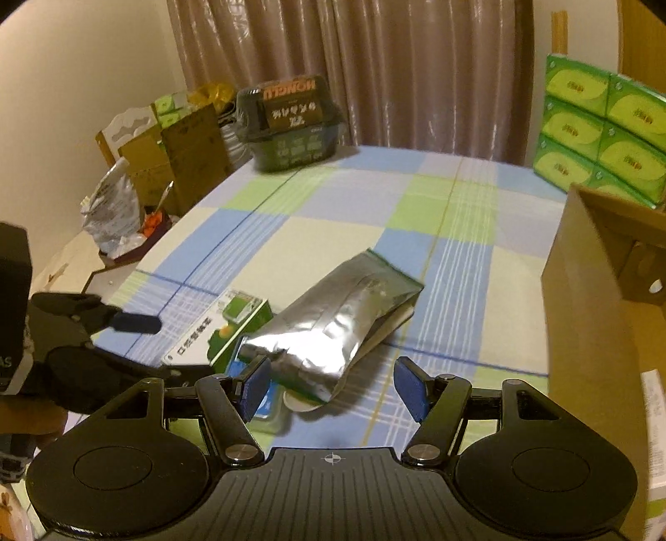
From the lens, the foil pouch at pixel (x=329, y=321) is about two hundred forty-six millimetres away.
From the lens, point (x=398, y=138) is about one thousand three hundred thirty-six millimetres away.
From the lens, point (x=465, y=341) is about two hundred seventy-four millimetres away.
